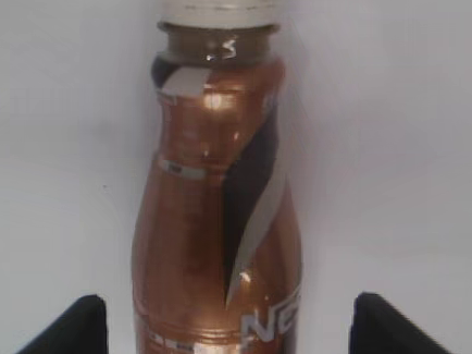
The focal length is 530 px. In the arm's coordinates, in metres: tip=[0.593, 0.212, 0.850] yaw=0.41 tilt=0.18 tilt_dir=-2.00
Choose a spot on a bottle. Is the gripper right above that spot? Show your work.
Bottle: at (216, 237)
Going straight down, the gripper lands at: (244, 253)
Error right in the picture ~ -0.008 m
Error up in the picture ~ 0.004 m
Picture right, in the arm's axes = (cos(yaw), sin(yaw)) = (cos(0.41), sin(0.41)) = (0.917, 0.399)
Picture up, in the arm's axes = (-sin(yaw), cos(yaw)) = (-0.399, 0.917)
Move = error right * picture right + error up * picture up = -0.008 * (0.917, 0.399) + 0.004 * (-0.399, 0.917) = (-0.009, 0.000) m
New position = tip + move = (0.593, 0.212) + (-0.009, 0.000) = (0.584, 0.212) m
Length of the move = sqrt((-0.009)**2 + 0.000**2) = 0.009 m
Lined up (within 0.02 m)? 0.009 < 0.02, so yes
